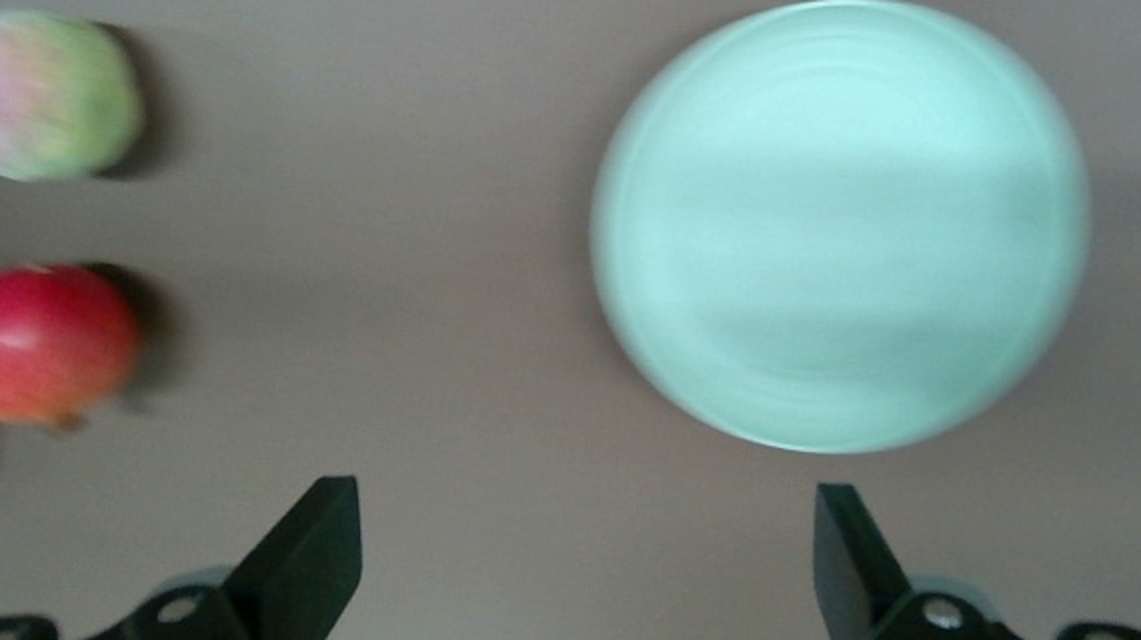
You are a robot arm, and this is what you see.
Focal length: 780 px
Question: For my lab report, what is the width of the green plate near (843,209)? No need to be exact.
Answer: It's about 0.25 m across.

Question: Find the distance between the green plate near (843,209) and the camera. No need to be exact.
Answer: Estimated at 0.39 m.

